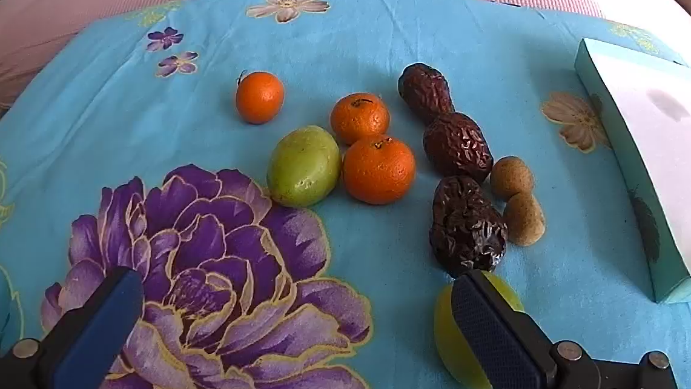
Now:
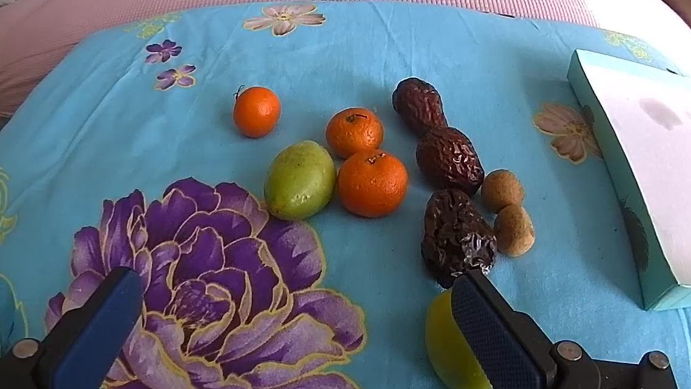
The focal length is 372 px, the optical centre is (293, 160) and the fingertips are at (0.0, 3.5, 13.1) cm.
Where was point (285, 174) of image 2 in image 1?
[289, 159]
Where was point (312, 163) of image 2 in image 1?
[317, 148]
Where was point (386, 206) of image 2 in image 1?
[393, 192]
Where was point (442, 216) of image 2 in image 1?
[451, 203]
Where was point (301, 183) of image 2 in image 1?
[306, 168]
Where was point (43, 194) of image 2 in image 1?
[40, 182]
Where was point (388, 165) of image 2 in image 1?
[395, 151]
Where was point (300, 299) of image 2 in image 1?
[303, 289]
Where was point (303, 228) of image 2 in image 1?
[307, 216]
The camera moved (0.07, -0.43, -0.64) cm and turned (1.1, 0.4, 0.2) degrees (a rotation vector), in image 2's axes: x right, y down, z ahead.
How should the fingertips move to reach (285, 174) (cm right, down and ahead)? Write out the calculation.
Same point in image 1: (289, 159)
Lens distortion: small
Corrected for the turn = (289, 159) rotated by (-1.1, -0.4, -0.2) degrees = (286, 166)
Parallax in y = 166 - 174 = -8 px, too small to triangulate
Depth: about 19.7 cm
Right of the camera = (x - centre x) * depth / focal length = (285 - 293) * 19.7 / 372 = -0.4 cm
Down from the camera = (y - centre y) * depth / focal length = (174 - 160) * 19.7 / 372 = 0.7 cm
From the fingertips = (right, down, depth) - fingertips = (-0.4, 0.7, 19.7) - (0.0, 3.5, 13.1) = (-0.4, -2.8, 6.6) cm
Would the fingertips close on that exact spot? no
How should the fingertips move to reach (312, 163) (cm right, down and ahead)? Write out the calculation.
Same point in image 1: (317, 148)
Lens distortion: small
Corrected for the turn = (317, 148) rotated by (-1.1, -0.4, -0.2) degrees = (314, 155)
Parallax in y = 155 - 163 = -8 px, too small to triangulate
Depth: about 20.1 cm
Right of the camera = (x - centre x) * depth / focal length = (312 - 293) * 20.1 / 372 = 1.0 cm
Down from the camera = (y - centre y) * depth / focal length = (163 - 160) * 20.1 / 372 = 0.2 cm
From the fingertips = (right, down, depth) - fingertips = (1.0, 0.2, 20.1) - (0.0, 3.5, 13.1) = (1.0, -3.3, 7.0) cm
Would the fingertips close on that exact spot? no
